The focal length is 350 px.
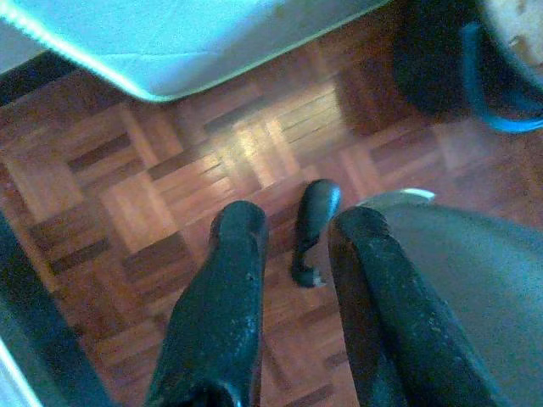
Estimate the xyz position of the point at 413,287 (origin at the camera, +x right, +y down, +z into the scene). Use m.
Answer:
(0.026, 0.015, 0.063)

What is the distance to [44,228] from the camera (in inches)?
26.07

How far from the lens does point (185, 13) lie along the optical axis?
1.244 ft

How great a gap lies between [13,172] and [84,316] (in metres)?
0.314

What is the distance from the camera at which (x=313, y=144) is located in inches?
24.90

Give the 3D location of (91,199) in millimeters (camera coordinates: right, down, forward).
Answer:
(-352, -12, 655)

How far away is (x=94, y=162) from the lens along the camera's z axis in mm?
646

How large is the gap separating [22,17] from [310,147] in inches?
17.79

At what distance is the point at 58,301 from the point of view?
0.670m

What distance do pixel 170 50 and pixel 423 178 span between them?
1.579 ft

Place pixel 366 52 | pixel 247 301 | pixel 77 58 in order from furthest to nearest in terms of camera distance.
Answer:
pixel 366 52 → pixel 77 58 → pixel 247 301

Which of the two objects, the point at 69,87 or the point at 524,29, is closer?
the point at 524,29

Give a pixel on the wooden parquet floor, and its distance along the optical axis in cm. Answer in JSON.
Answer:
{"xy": [169, 195], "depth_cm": 65.0}

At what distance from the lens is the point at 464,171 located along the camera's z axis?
2.056ft

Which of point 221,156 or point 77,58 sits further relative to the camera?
point 221,156

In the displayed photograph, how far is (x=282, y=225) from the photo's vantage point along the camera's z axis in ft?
2.127

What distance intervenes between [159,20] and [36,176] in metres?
0.461

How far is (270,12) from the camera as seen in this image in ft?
1.514
